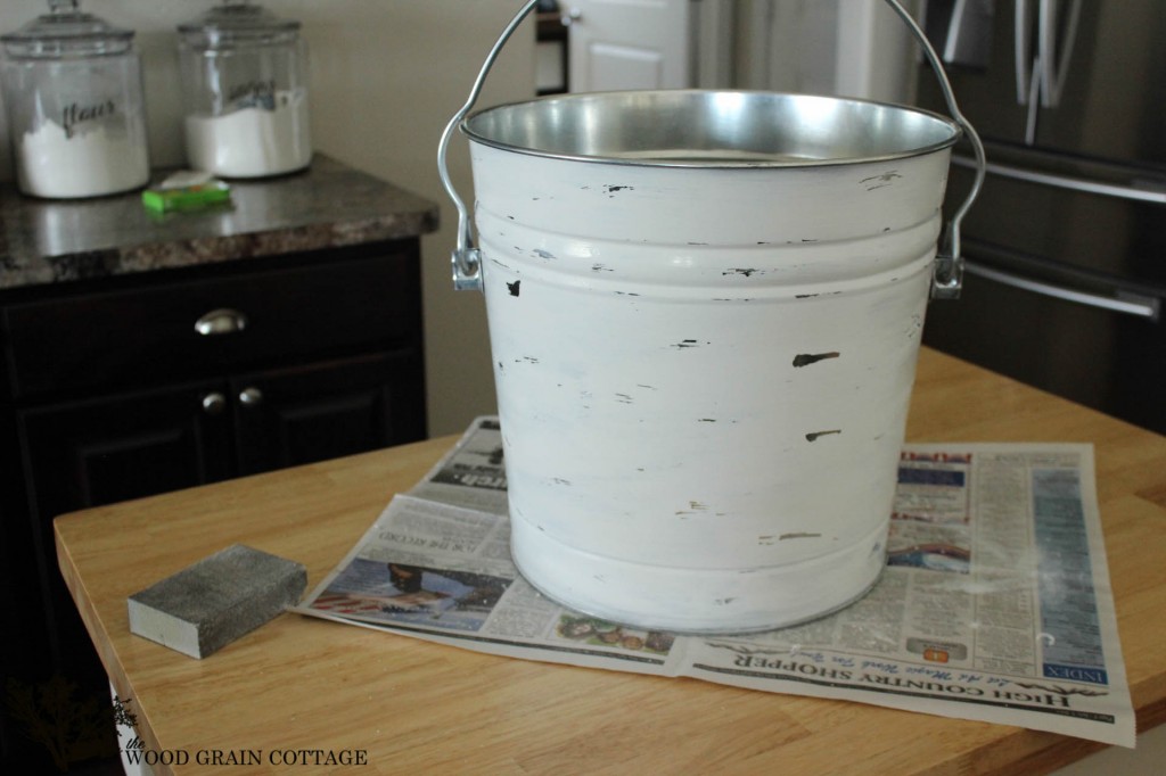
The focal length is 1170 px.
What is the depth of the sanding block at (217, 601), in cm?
78.7
